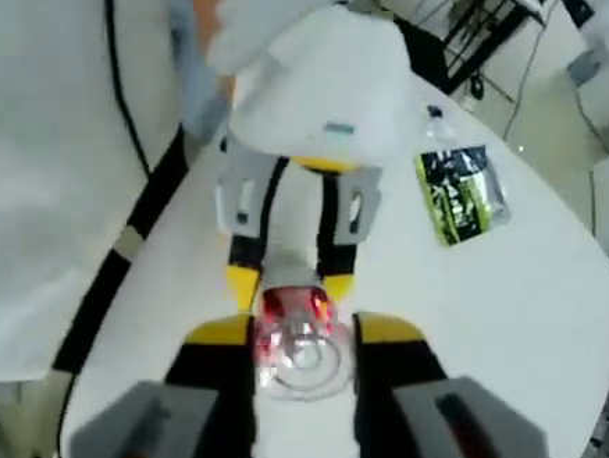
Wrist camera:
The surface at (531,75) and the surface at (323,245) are 199.0 cm apart.
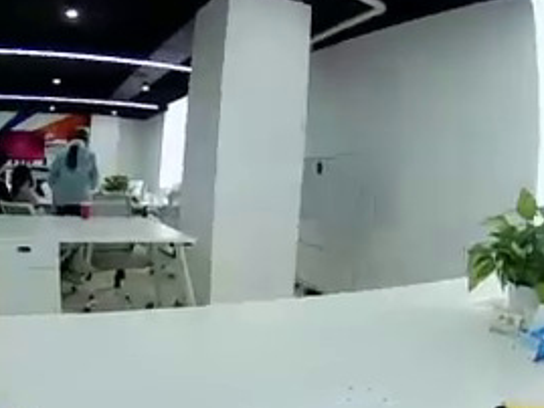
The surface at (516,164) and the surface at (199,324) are 226.9 cm apart.
